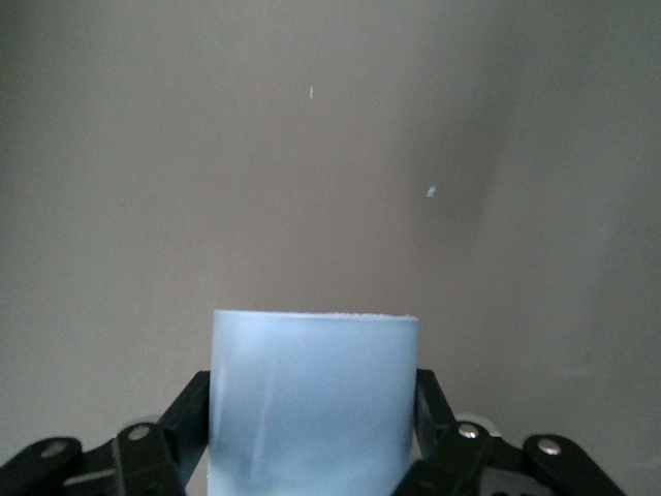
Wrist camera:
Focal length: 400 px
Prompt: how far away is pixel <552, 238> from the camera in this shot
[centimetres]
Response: ~42.7 centimetres

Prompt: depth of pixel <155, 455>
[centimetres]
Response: ~10.0 centimetres

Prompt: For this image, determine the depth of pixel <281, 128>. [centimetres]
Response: ~41.0 centimetres

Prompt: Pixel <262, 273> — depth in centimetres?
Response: ~42.9 centimetres

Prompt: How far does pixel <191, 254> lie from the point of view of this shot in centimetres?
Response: ~42.6 centimetres

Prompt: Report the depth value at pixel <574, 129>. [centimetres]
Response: ~41.2 centimetres

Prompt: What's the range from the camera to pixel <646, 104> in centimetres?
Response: ~41.0 centimetres

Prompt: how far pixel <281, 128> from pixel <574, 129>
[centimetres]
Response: ~30.4 centimetres

